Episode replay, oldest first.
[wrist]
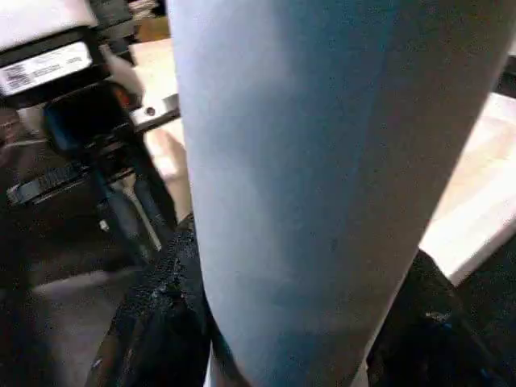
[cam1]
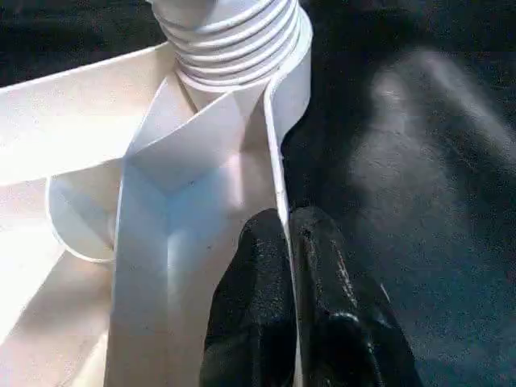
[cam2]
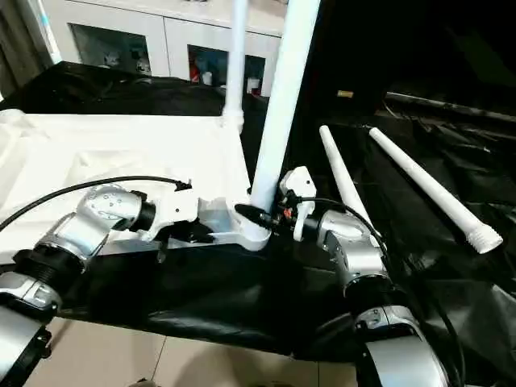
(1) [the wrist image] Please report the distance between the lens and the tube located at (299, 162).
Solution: 46 mm.
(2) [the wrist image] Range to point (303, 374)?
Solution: 71 mm.
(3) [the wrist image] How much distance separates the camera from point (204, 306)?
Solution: 71 mm.
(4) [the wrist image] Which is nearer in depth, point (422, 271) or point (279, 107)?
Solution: Point (279, 107).
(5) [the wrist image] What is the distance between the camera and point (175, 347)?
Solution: 62 mm.
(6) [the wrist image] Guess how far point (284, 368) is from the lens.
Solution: 70 mm.
